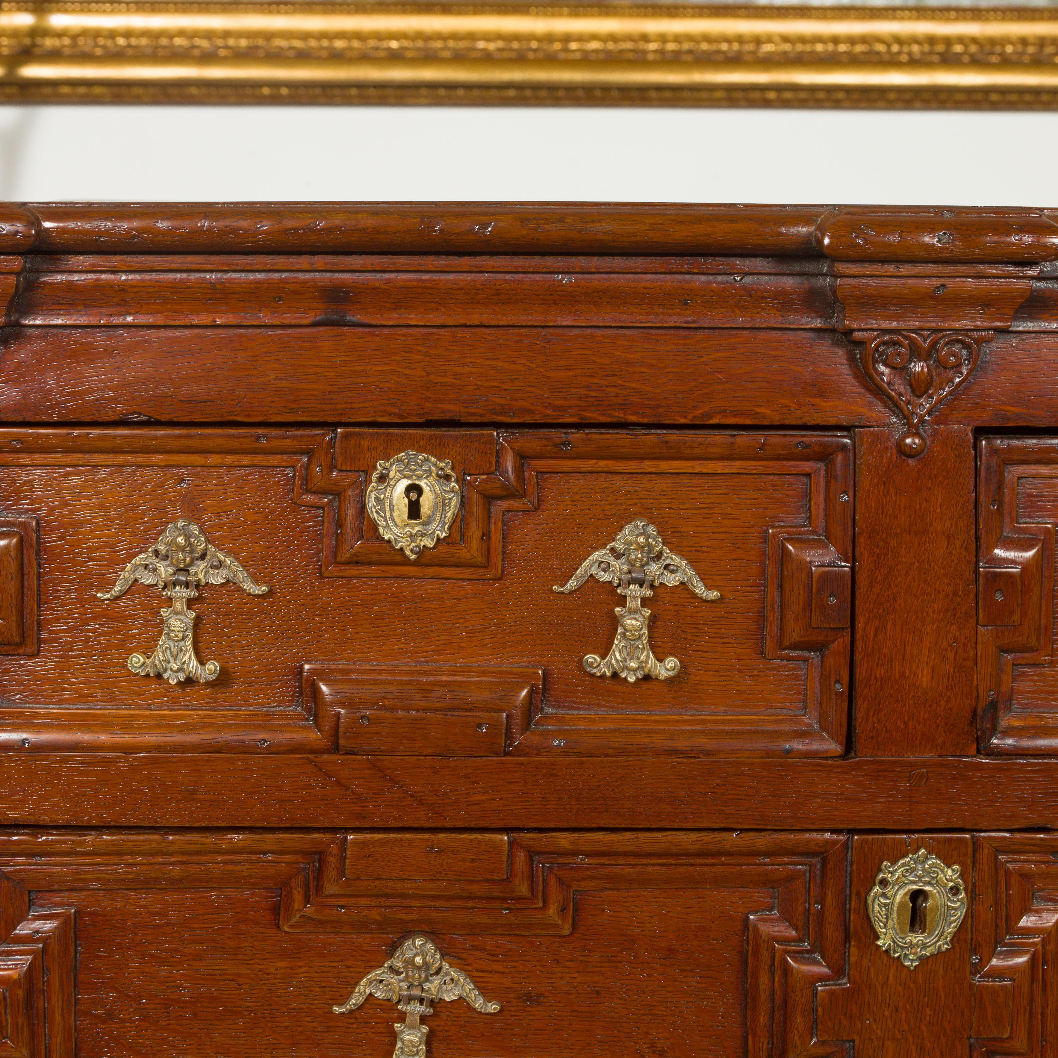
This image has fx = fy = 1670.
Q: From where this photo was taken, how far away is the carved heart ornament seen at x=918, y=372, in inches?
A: 33.0 in
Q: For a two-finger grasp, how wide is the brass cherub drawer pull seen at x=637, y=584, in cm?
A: 8.5 cm
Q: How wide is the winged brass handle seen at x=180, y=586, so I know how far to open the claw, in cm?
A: 8.6 cm
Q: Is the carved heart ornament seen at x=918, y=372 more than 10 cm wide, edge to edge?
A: Nope
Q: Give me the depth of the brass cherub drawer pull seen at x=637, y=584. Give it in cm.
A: 85.1 cm
